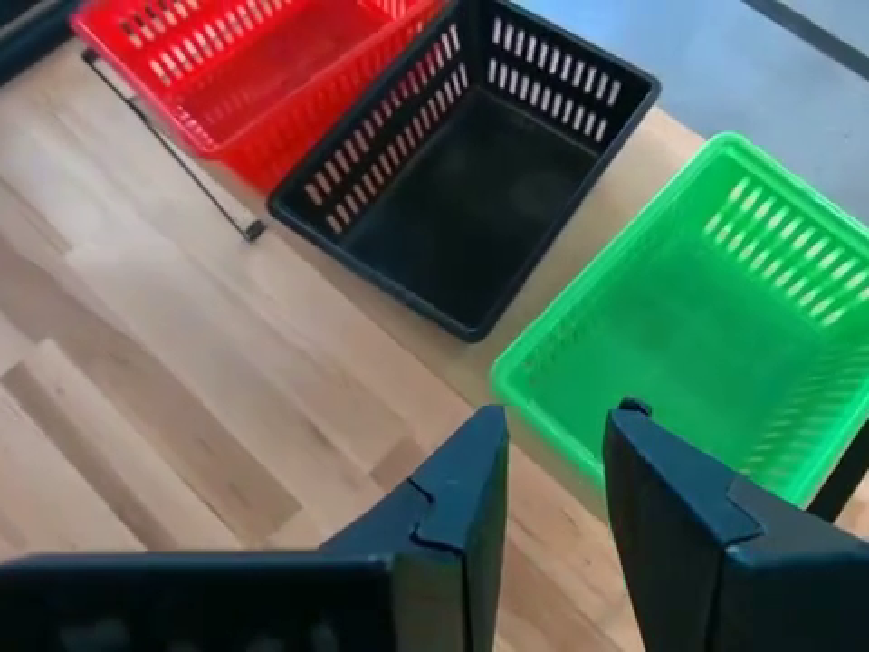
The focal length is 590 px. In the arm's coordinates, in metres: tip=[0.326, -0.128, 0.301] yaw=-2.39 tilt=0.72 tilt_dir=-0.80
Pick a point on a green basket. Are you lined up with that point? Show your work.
Green basket: at (737, 326)
Spot straight below the gripper: (524, 515)
Error right in the image: about 0.103 m
Error up in the image: about 0.082 m
Image right, in the arm's axes = (cos(yaw), sin(yaw)) = (cos(-2.39), sin(-2.39)) = (-0.731, -0.683)
Image up, in the arm's axes = (-sin(yaw), cos(yaw)) = (0.683, -0.731)
Move = error right * image right + error up * image up = 0.103 * (-0.731, -0.683) + 0.082 * (0.683, -0.731) = (-0.019, -0.130) m
Target = tip + move = (0.326, -0.128) + (-0.019, -0.130) = (0.307, -0.258) m
Distance to move = sqrt((-0.019)^2 + (-0.130)^2) = 0.131 m
Lined up (within 0.02 m)? 0.131 >= 0.02, so no
